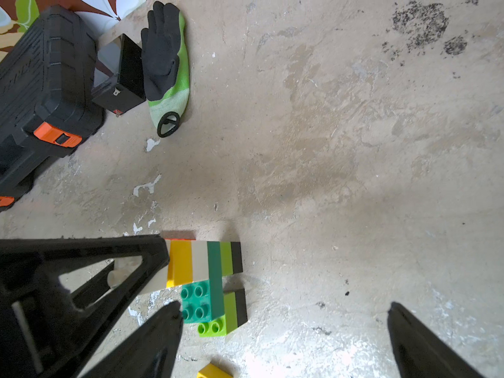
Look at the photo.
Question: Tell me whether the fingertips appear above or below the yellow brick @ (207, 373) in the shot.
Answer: above

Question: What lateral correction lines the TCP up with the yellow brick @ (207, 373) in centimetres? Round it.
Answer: 7 cm left

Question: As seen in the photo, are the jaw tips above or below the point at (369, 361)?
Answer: above

